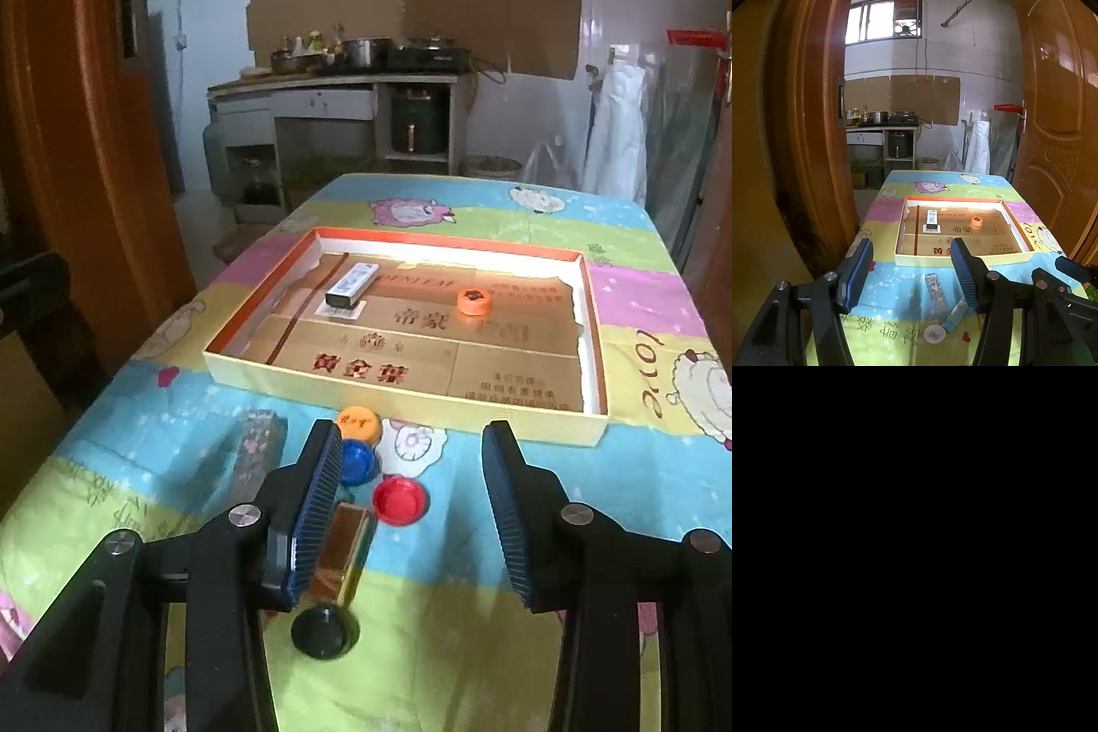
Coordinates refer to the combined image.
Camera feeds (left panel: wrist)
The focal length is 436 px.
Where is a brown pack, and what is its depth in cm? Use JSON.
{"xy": [345, 552], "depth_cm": 20.2}
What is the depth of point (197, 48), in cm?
208.9
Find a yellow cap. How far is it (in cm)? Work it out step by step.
Location: (359, 424)
Edges: (336, 417), (382, 429)
Size in the image = √((382 - 336)² + (429 - 417)²) = 48 px
True size ≈ 3.2 cm
Depth = focal length × true size / size in the image = 436 × 3.2 / 48 = 29.1 cm
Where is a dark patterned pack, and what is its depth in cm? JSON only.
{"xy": [257, 448], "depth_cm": 25.5}
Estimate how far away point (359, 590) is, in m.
0.20
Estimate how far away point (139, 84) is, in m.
0.30
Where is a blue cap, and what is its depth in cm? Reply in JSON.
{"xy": [361, 462], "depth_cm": 25.7}
